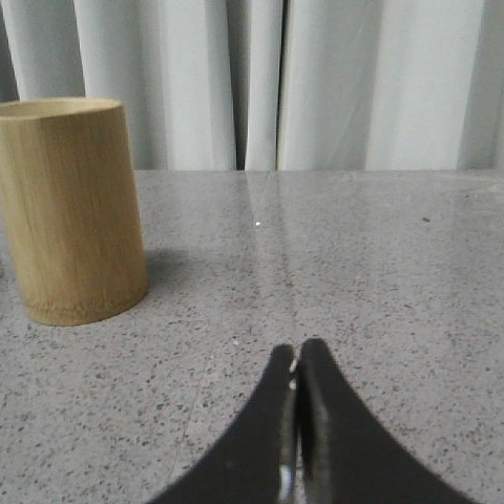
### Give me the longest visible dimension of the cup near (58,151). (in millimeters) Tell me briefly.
Around 149 mm, longest side.

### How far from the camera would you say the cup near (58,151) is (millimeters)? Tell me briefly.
Maybe 286 mm.

